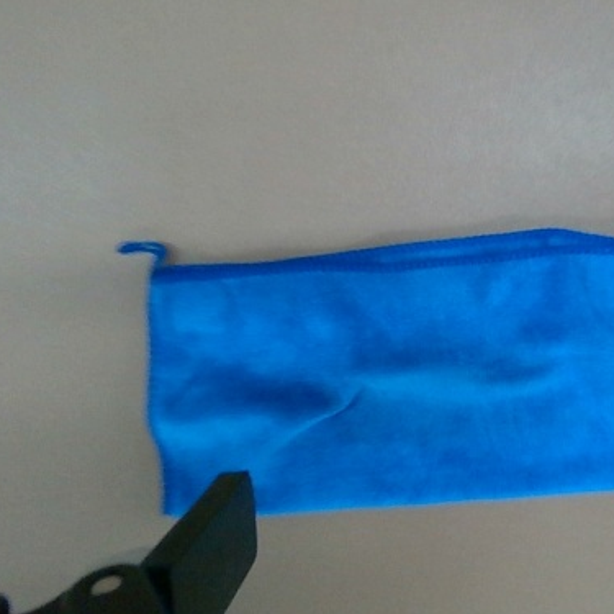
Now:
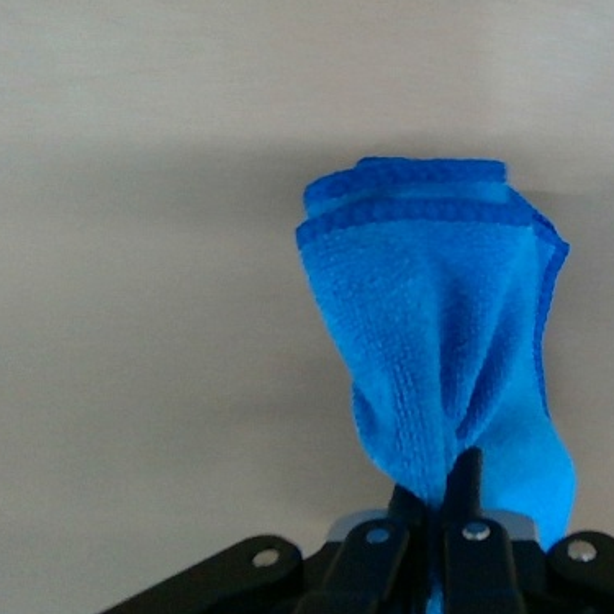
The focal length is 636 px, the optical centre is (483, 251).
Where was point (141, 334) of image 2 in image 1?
out of view
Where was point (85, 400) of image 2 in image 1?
out of view
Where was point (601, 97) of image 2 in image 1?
[240, 192]
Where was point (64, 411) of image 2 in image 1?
out of view
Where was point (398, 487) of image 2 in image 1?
on the gripper
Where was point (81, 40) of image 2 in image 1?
out of view
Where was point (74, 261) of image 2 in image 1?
out of view
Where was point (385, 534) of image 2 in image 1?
on the gripper
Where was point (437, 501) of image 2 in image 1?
on the gripper
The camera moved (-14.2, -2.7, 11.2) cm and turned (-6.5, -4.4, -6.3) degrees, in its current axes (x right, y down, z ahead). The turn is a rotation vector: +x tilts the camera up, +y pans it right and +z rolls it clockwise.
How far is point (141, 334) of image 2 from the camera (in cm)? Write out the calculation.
Match in image 1: out of view, so can't triangulate
Estimated depth ~ 26.5 cm
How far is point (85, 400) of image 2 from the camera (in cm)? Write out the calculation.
Match in image 1: out of view, so can't triangulate
Estimated depth ~ 27.3 cm
